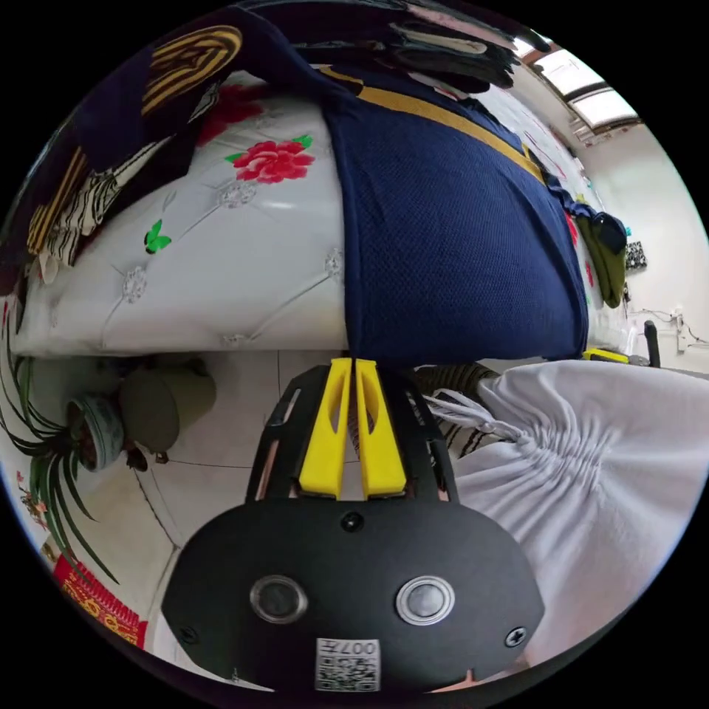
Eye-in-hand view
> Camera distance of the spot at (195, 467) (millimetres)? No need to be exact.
812 mm.
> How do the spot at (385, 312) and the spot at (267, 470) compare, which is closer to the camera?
The spot at (267, 470).
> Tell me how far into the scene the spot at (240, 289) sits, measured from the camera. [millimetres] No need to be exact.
138 mm.
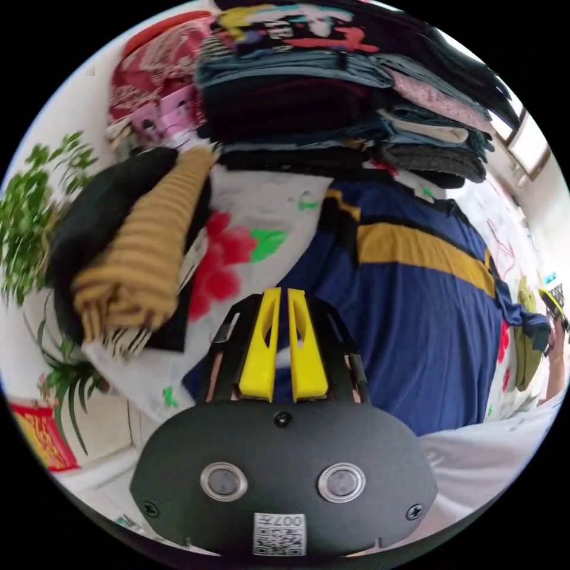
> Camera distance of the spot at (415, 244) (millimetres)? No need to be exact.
253 mm.
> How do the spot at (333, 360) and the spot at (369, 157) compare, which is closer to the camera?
The spot at (333, 360).
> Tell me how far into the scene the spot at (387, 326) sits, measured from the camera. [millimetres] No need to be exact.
214 mm.
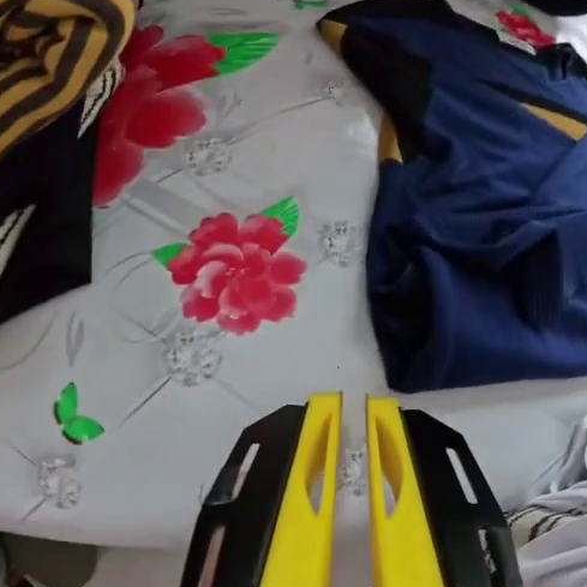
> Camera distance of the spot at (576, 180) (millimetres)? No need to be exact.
251 mm.
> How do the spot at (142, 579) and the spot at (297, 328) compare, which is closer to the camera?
The spot at (297, 328).
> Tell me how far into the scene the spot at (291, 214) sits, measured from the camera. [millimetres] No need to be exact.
222 mm.
